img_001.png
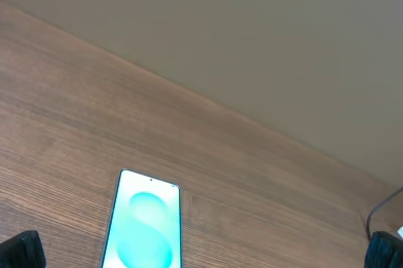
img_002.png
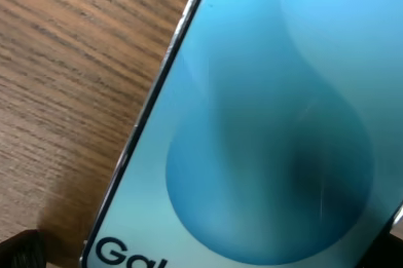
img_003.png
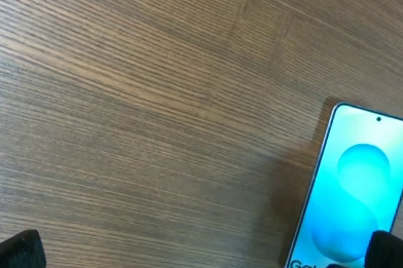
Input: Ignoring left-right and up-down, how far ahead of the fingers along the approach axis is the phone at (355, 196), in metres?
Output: Around 0.149 metres forward.
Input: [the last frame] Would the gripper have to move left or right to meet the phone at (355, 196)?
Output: Looks like right.
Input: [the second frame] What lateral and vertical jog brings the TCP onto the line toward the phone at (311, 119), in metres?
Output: 0.026 metres to the right and 0.038 metres up.
